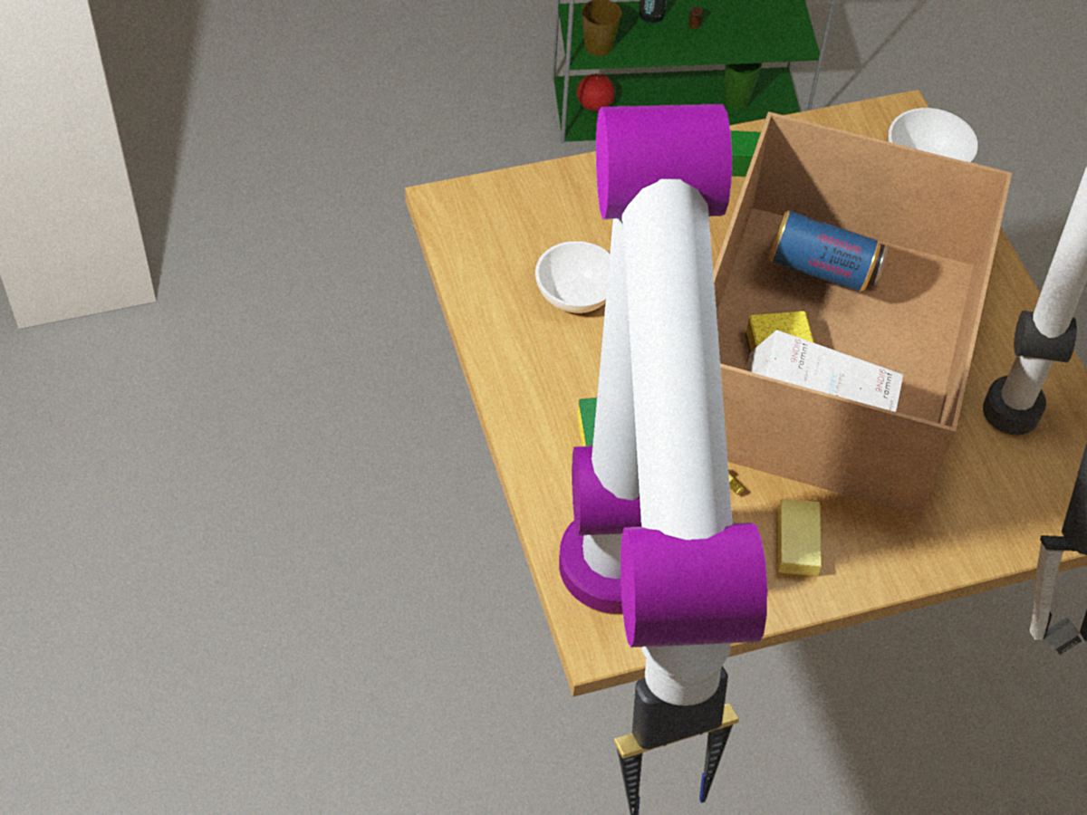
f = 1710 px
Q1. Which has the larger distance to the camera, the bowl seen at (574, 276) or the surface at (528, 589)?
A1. the surface at (528, 589)

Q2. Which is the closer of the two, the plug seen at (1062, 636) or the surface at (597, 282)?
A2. the plug seen at (1062, 636)

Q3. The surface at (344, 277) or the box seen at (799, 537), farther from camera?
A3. the surface at (344, 277)

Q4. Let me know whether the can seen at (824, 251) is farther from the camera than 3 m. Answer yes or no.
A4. no

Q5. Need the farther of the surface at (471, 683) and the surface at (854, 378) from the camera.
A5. the surface at (471, 683)

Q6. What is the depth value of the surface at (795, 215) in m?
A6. ~2.07 m

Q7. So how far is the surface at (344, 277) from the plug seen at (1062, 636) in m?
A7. ~1.98 m

